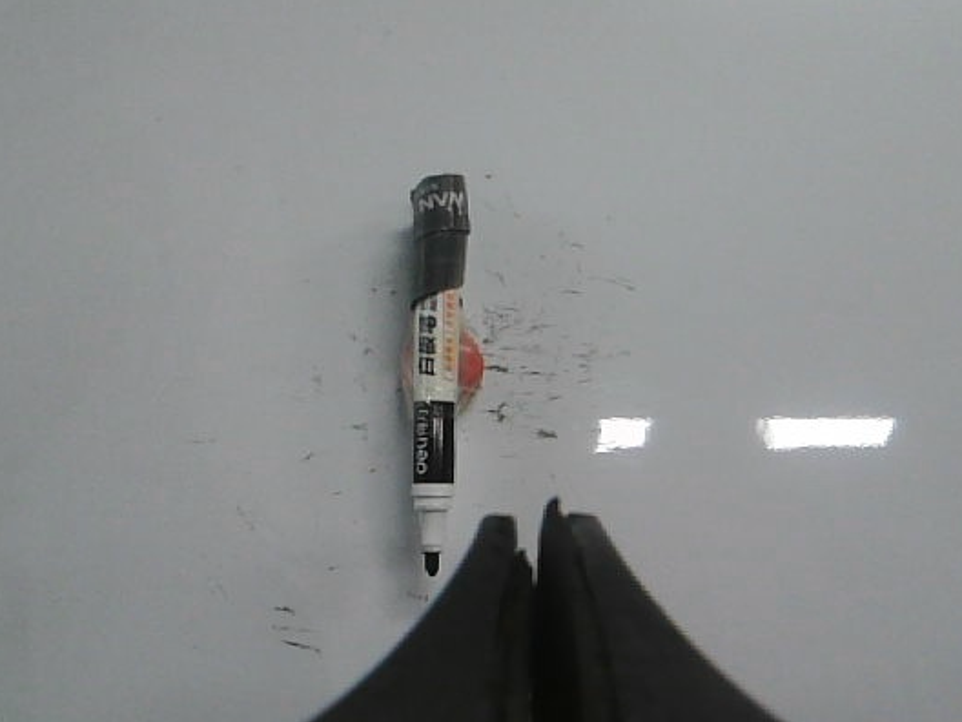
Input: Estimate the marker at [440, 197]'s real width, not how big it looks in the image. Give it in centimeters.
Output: 1.6 cm
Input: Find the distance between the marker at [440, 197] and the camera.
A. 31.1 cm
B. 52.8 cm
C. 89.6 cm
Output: A
